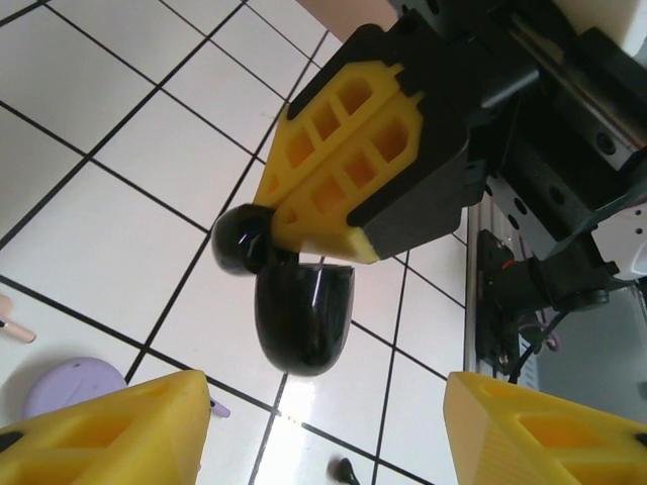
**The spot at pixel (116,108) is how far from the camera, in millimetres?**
310 millimetres or so.

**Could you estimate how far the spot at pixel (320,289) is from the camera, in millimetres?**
Roughly 89 millimetres.

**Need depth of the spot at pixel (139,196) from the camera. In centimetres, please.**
29.1 centimetres.

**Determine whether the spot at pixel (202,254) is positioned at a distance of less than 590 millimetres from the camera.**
Yes

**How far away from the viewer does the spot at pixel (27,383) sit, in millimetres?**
About 211 millimetres.

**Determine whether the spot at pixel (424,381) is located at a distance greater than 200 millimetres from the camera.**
Yes

